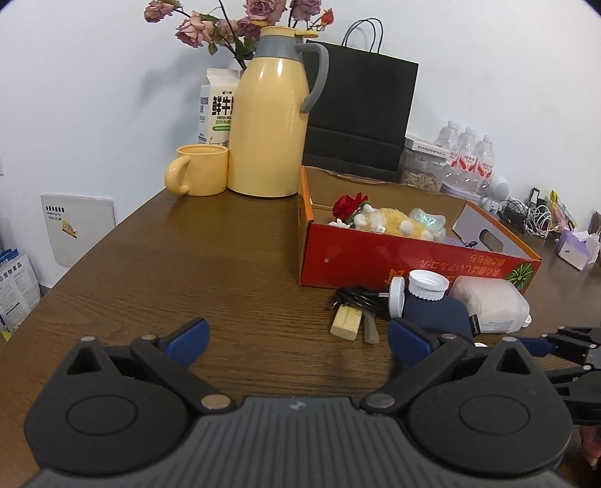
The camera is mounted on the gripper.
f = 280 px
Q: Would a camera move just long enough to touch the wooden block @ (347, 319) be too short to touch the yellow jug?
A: yes
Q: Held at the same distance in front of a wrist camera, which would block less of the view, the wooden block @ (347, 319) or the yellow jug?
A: the wooden block
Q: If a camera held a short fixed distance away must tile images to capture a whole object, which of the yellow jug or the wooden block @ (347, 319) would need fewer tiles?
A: the wooden block
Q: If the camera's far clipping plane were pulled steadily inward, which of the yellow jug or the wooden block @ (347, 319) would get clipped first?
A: the yellow jug
